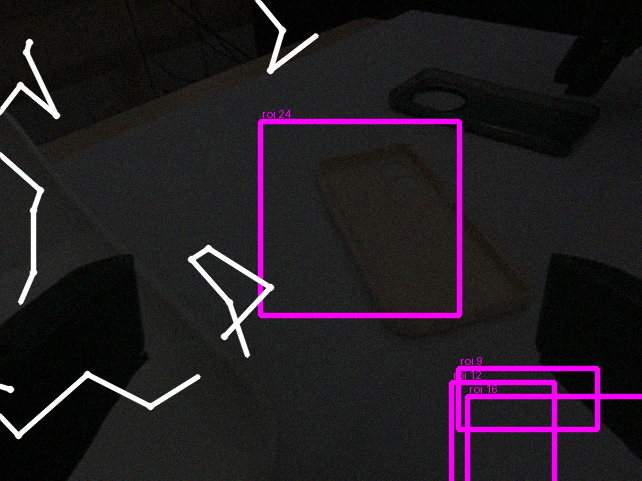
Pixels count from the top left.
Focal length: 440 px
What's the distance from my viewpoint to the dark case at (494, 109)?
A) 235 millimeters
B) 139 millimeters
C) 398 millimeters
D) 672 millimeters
C

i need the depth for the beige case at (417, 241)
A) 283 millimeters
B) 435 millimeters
A

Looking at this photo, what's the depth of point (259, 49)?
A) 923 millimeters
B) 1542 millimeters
B

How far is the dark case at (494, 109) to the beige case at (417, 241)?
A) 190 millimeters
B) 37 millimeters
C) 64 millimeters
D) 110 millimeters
A

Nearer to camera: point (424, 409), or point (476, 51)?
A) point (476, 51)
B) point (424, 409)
B

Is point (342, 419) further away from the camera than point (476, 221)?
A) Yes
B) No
B

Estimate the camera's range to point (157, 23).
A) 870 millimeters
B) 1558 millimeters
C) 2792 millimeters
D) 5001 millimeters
B

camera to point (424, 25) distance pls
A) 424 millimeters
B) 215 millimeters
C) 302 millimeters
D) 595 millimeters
D

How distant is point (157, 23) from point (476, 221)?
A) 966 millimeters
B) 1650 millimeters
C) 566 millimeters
B

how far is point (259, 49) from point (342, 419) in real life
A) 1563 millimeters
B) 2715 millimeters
A

